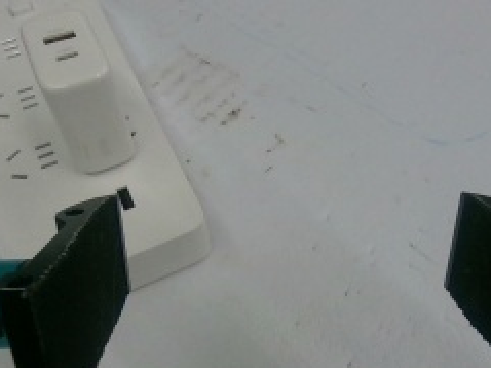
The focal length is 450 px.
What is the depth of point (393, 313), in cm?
20.5
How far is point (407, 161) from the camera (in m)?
0.247
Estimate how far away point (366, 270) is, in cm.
21.5
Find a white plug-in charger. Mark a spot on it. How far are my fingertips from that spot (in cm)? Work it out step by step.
Where the fingertips would meet: pixel (287, 272), depth ~ 11.2 cm
White plug-in charger: pixel (66, 56), depth ~ 17.7 cm
Ahead = object depth - fingertip depth = 17.7 - 11.2 = 6.5 cm
Right of the fingertips ~ -8.2 cm
Down from the fingertips ~ -8.2 cm
Distance = sqrt(ahead**2 + right**2 + down**2) = sqrt(6.5**2 + (-8.2)**2 + (-8.2)**2) = 13.3 cm
